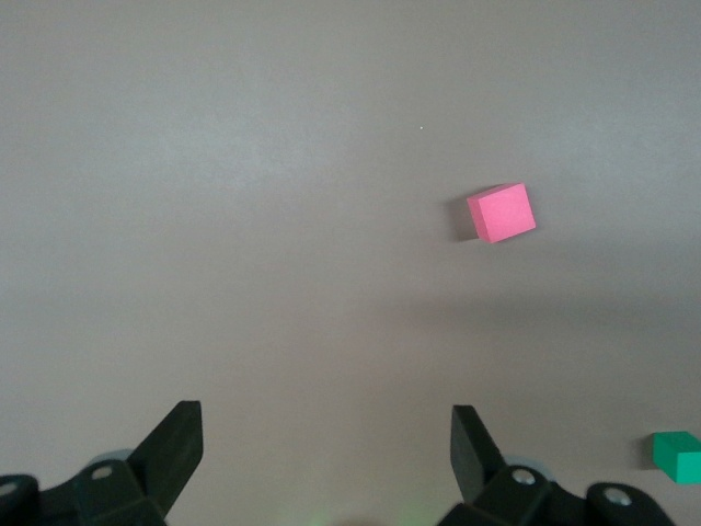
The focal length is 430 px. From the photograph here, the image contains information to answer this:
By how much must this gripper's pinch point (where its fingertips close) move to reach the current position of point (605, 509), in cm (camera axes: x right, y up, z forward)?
(6.5, 1.0, -7.3)

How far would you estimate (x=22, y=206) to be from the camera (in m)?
0.604

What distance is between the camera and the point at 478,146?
571 millimetres

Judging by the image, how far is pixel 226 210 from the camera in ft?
1.959

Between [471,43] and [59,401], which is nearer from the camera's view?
[471,43]

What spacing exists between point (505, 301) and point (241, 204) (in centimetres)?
40.0

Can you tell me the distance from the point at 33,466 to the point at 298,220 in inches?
23.32

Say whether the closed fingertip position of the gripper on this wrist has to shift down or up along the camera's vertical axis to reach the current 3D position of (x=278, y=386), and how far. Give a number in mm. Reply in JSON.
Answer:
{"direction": "down", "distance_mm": 117}

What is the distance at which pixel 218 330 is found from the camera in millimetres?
629

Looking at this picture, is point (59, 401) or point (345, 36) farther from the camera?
point (59, 401)

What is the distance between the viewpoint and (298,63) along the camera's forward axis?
1.834ft

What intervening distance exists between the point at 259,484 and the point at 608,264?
24.59 inches

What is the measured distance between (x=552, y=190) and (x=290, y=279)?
1.263 ft

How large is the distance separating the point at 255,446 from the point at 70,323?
33.7 cm

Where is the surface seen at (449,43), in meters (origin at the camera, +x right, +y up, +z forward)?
(0.125, 0.292, 0.549)

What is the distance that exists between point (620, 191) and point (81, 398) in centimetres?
85.2

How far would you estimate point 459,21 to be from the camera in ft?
1.784

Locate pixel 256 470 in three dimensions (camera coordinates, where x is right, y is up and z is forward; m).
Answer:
(-0.154, -0.322, 0.669)

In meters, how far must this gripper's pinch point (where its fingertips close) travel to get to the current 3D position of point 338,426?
0.520

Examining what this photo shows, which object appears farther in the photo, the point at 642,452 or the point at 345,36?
the point at 642,452

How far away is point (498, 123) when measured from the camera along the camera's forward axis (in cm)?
56.5

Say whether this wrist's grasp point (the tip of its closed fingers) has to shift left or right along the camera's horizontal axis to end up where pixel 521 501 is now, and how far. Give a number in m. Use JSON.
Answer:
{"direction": "right", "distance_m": 0.048}

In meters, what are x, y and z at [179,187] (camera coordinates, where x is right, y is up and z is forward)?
(-0.245, 0.112, 0.593)

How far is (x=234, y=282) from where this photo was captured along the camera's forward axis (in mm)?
615

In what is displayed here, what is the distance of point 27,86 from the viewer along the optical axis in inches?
22.58
